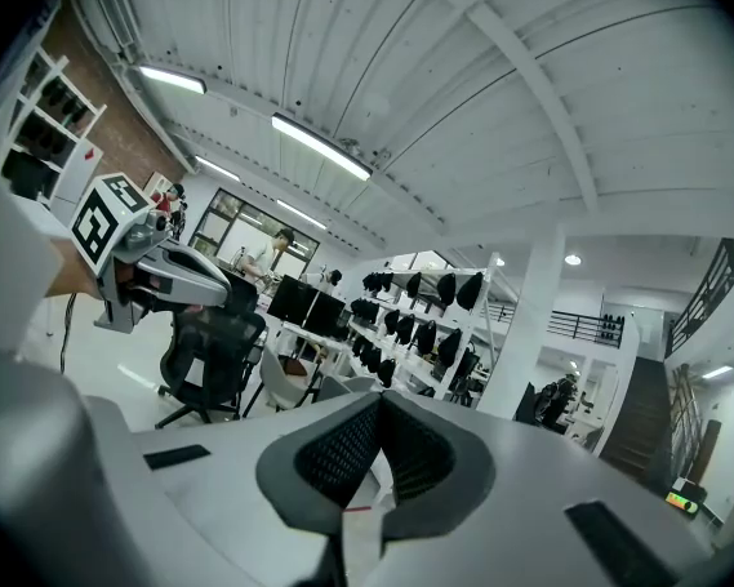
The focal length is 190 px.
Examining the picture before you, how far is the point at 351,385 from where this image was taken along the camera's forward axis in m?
1.437

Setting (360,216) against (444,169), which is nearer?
(444,169)

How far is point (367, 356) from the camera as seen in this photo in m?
1.968

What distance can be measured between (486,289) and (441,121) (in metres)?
1.439

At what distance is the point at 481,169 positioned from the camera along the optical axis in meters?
1.518

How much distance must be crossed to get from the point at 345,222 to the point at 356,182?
4.749 ft

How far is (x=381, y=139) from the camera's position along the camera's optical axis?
5.827 feet

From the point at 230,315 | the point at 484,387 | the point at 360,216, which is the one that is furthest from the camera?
the point at 360,216

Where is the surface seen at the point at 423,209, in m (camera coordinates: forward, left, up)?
(2.550, -0.782, 1.184)

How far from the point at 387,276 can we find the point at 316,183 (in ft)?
7.731

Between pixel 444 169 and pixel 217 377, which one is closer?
pixel 217 377

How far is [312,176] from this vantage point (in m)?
3.118

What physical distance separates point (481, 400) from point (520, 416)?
0.505 m

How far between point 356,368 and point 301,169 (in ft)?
10.867

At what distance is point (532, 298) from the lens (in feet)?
4.209

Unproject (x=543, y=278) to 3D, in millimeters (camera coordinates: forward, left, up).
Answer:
(1249, -1449, 138)

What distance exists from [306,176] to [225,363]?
3.357m

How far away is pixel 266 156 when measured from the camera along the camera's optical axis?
9.842 feet

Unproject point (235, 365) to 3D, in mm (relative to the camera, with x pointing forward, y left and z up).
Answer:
(1020, 793, -425)

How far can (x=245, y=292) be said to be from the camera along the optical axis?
92.7cm

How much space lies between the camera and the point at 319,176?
119.46 inches

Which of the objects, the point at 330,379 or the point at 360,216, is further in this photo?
the point at 360,216

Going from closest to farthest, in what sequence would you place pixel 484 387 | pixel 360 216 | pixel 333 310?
pixel 484 387 < pixel 333 310 < pixel 360 216
